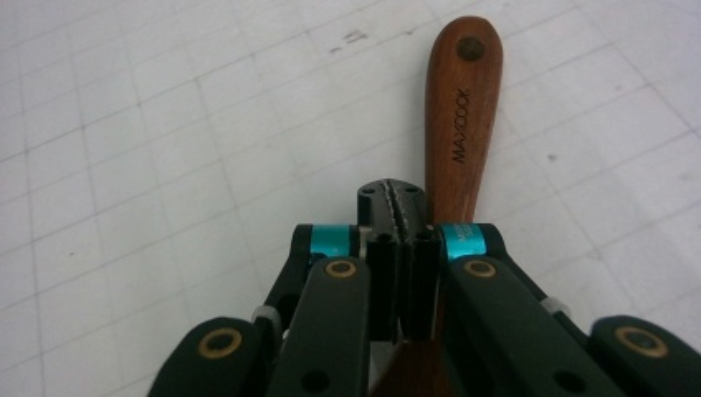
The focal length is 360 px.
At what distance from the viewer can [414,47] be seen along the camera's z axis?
5.28 inches

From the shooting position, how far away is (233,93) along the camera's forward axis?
0.448 ft

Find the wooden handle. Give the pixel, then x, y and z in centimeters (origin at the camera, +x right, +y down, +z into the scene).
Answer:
[462,116], at (3.4, -2.5, 10.9)

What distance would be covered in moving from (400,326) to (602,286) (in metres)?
0.062

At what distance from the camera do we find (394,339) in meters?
0.076

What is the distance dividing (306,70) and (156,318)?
10.0 cm

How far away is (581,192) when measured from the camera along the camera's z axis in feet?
0.355

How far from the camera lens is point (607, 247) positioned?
102mm

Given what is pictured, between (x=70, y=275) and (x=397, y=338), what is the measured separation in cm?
11.2

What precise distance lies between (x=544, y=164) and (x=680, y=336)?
0.056 meters

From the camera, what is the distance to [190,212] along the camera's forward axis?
12.2 cm

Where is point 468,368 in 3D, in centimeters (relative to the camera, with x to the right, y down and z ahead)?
(2.1, 3.0, 6.3)

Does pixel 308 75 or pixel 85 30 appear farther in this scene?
pixel 85 30

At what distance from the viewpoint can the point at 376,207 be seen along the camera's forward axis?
0.086 m

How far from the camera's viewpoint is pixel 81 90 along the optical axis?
0.147 meters

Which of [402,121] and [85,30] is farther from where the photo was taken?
[85,30]

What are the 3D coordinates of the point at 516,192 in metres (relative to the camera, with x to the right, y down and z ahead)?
(0.051, -0.002, 0.111)
